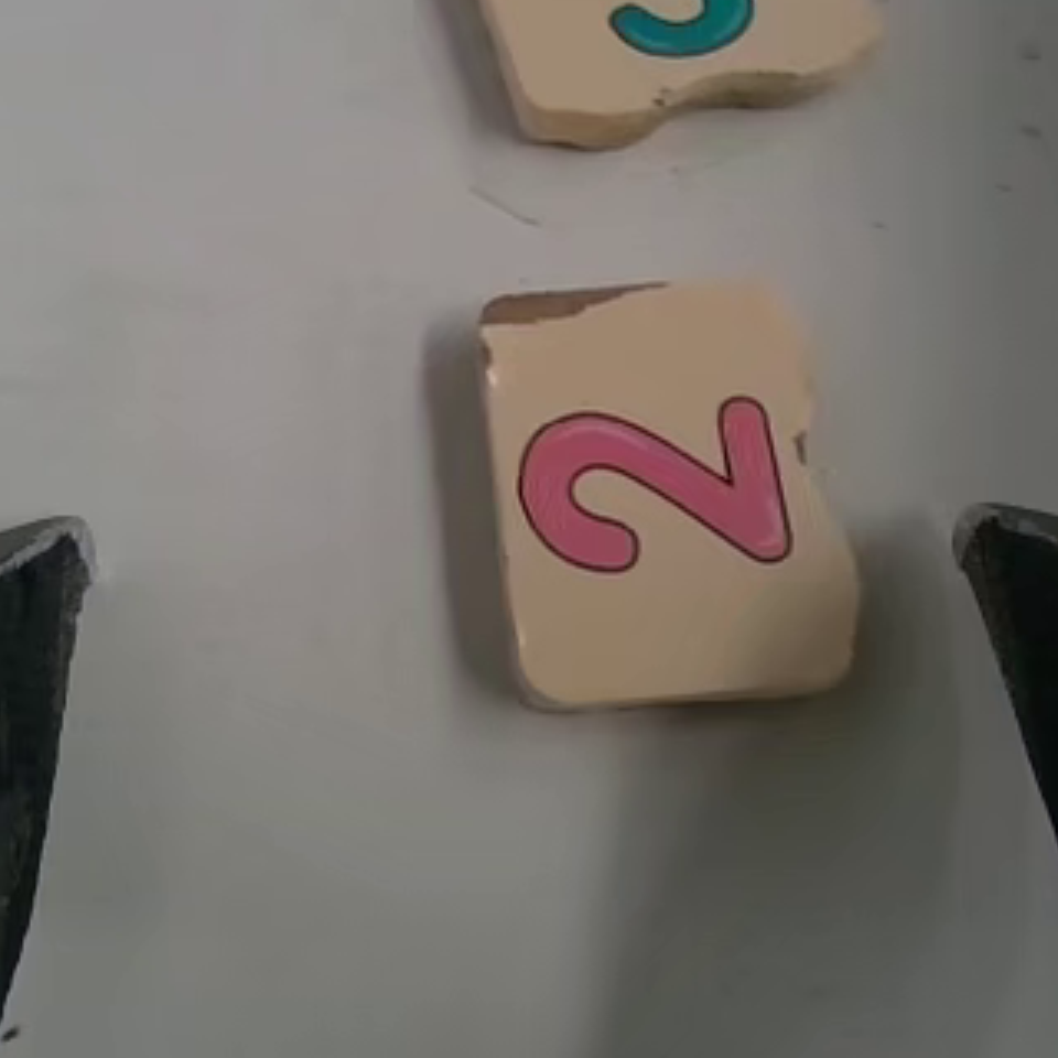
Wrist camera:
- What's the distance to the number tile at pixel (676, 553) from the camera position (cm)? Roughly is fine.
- The number tile at pixel (676, 553) sits about 10 centimetres away.
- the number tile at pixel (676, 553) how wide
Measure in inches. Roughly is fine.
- My estimate is 1 inch.
